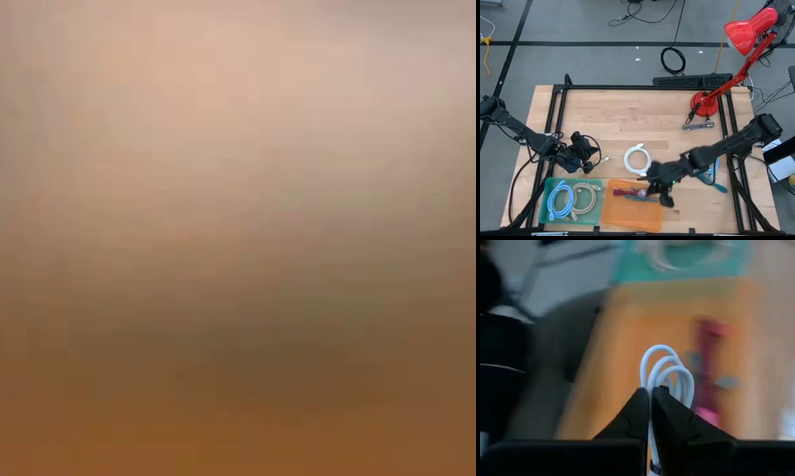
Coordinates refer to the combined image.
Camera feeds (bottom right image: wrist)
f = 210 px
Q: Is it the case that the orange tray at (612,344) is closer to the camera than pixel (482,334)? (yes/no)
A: Yes
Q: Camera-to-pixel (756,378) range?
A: Roughly 10.1in
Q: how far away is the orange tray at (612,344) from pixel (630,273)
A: Roughly 5.9in
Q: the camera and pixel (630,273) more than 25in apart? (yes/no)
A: No
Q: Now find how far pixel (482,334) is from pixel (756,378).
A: Roughly 23.2in
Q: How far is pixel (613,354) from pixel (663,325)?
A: Roughly 3.7in
